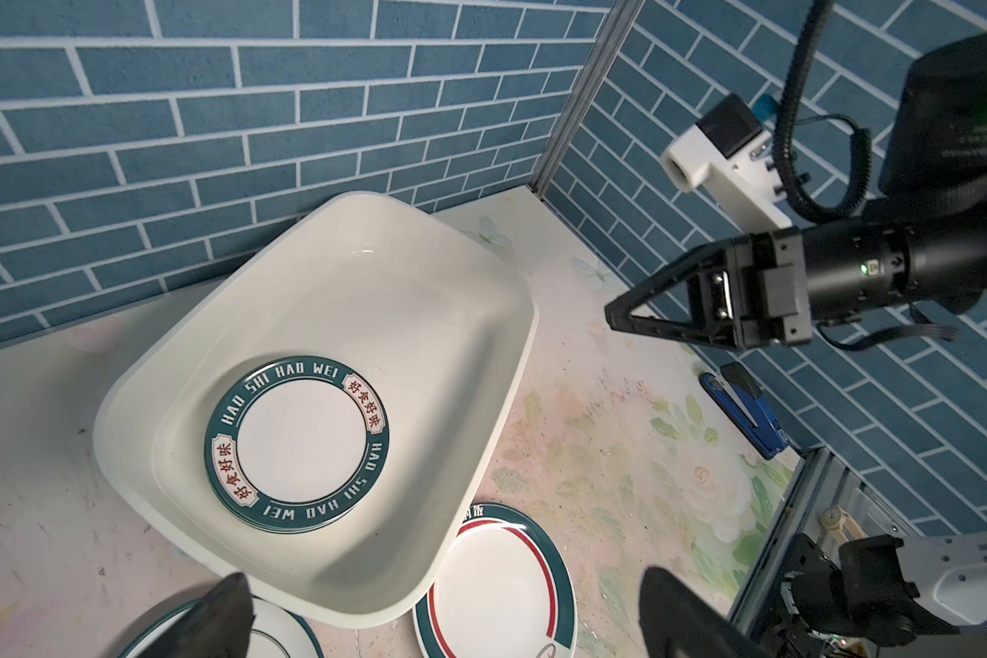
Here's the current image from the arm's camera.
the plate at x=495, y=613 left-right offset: right 5.9 cm
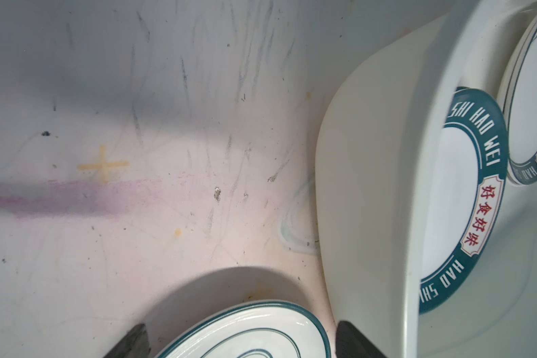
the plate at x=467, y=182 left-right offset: right 21.8 cm
